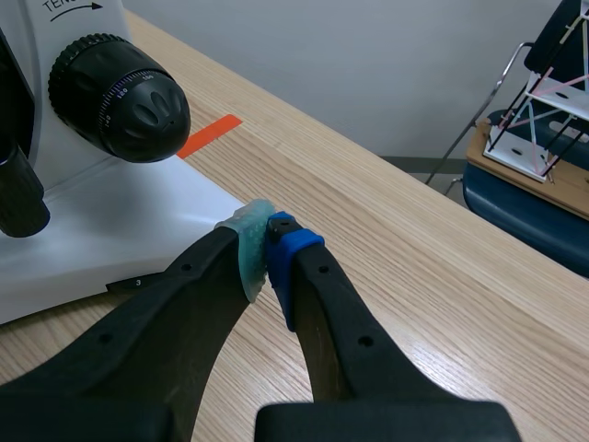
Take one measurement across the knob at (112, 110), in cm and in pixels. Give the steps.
Actual size ~ 5.1 cm
Opposite edges: (90, 142), (151, 59)
Size in pixels = sqrt((151 - 90)**2 + (142 - 59)**2) = 103 px
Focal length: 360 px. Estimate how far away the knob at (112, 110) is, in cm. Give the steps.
Distance from the camera = focal length * actual size / size in pixels = 360 * 5.1 / 103 = 17.8 cm
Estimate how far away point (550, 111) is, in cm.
86.5
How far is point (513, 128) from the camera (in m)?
0.926
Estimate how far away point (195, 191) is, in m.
0.249
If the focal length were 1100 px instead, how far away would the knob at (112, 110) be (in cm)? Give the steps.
Distance from the camera = focal length * actual size / size in pixels = 1100 * 5.1 / 103 = 54.5 cm
